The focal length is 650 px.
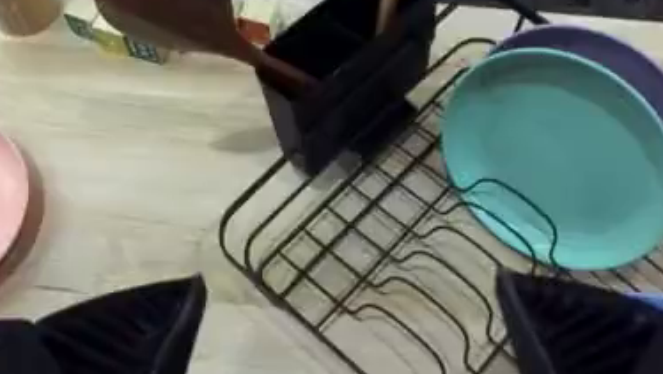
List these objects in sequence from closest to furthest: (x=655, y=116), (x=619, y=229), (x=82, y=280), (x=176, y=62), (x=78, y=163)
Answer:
1. (x=655, y=116)
2. (x=619, y=229)
3. (x=82, y=280)
4. (x=78, y=163)
5. (x=176, y=62)

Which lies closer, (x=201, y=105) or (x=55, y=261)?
(x=55, y=261)

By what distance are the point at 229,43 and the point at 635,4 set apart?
1.690 m

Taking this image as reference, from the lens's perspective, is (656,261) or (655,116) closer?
(655,116)

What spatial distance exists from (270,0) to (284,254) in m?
0.238

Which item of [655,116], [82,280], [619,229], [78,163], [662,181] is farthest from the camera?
[78,163]

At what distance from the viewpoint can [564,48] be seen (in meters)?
0.427

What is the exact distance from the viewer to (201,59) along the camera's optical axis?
60.3cm

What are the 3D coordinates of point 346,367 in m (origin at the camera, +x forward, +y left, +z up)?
(0.476, -0.011, -0.135)

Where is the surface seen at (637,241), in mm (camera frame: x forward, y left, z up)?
(443, -211, -38)

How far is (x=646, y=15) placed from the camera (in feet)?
5.810

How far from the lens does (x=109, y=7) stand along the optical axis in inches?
14.56

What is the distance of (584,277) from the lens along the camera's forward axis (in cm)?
50.3

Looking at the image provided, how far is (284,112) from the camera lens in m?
0.447

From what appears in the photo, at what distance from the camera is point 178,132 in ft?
1.861

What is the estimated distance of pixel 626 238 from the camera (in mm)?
451

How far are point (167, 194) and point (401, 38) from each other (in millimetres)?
228

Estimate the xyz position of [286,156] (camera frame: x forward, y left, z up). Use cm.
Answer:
(44.6, 3.1, 2.0)

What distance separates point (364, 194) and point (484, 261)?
0.365 feet

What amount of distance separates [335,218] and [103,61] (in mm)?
264

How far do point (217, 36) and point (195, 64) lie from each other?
8.15 inches

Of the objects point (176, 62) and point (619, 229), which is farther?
point (176, 62)

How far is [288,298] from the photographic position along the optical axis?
1.638 ft
